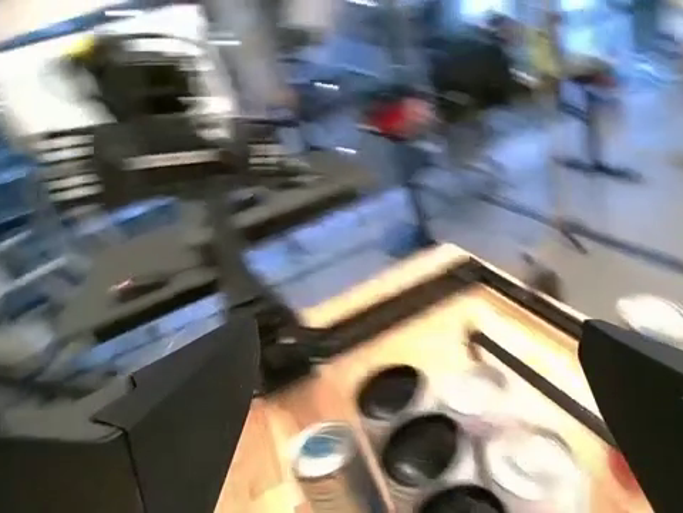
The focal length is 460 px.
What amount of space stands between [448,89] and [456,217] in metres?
1.203

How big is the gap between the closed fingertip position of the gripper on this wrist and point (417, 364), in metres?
0.572

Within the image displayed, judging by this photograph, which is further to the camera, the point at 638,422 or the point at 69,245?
the point at 69,245

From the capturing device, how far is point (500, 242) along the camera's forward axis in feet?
9.018

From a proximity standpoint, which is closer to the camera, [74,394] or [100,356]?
[74,394]

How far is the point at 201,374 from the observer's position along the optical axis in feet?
0.264

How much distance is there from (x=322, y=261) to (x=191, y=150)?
2.883 metres

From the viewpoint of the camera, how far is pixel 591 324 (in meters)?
0.097

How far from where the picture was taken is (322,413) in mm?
633

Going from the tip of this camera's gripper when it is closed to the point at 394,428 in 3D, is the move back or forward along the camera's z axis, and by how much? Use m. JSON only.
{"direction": "forward", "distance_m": 0.190}

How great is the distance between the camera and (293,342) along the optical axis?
0.717 meters

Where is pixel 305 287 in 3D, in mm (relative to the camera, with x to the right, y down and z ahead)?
(-223, 195, 2990)

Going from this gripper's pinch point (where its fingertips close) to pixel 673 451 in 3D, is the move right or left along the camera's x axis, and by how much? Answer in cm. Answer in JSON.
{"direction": "right", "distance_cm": 3.5}

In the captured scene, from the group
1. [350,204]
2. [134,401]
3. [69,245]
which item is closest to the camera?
[134,401]

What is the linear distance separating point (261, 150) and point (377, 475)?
0.929 feet

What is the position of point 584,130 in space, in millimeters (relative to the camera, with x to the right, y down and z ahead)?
(1787, -929, 3221)

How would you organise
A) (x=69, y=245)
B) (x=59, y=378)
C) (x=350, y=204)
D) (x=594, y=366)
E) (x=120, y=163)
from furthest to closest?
(x=69, y=245), (x=350, y=204), (x=59, y=378), (x=120, y=163), (x=594, y=366)

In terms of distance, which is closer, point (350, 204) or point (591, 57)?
point (350, 204)

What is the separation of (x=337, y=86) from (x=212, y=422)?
3616mm

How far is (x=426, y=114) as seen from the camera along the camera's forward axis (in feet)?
8.361

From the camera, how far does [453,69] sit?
7.384 ft

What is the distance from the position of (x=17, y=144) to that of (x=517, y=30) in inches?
121.17

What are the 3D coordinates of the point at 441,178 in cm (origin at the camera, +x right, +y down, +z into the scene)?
(83.5, -64.2, 375.1)

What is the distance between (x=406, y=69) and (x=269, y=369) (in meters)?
3.212

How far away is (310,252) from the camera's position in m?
3.464

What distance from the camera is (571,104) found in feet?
12.235

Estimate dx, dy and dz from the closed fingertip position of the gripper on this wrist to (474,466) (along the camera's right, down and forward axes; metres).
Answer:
(0.058, 0.107, 0.160)
